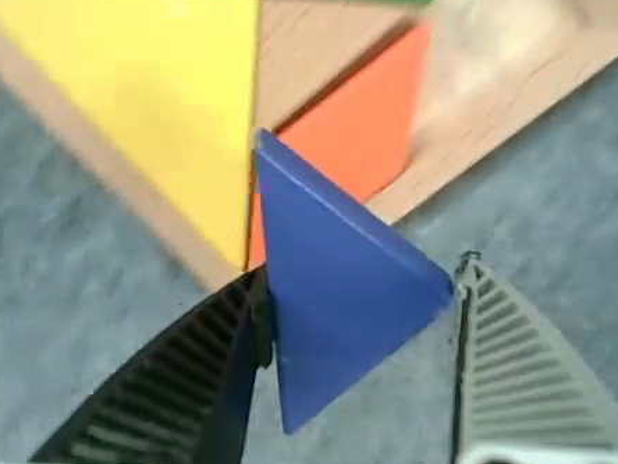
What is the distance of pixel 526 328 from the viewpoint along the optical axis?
4.09 inches

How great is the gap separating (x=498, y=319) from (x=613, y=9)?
7.5 cm

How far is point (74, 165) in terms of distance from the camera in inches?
6.40

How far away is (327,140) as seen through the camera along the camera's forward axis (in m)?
0.149

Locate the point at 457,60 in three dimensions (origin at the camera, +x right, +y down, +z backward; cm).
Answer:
(3.5, -4.0, -14.5)

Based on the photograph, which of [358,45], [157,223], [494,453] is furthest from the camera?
[157,223]

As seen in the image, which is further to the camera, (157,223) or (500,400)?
(157,223)

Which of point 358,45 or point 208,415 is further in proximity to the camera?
point 358,45

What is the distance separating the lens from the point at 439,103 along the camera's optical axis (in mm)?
149

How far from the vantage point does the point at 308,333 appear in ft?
0.417

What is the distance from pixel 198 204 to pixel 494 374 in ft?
0.290

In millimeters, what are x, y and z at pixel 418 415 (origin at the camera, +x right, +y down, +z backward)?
(32, 54, -190)

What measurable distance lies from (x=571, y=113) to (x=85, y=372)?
0.152 meters

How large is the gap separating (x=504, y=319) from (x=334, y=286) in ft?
0.102

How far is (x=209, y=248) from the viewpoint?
0.535ft

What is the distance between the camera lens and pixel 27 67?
0.477 feet

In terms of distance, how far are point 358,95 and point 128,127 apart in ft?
0.182

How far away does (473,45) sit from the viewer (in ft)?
0.469

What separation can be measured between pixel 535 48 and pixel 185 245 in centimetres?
9.8

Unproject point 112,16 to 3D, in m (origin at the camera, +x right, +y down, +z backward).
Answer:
(-0.044, -0.048, -0.139)

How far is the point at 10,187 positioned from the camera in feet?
0.542

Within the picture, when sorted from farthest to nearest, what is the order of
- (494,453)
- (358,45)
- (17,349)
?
(17,349) → (358,45) → (494,453)
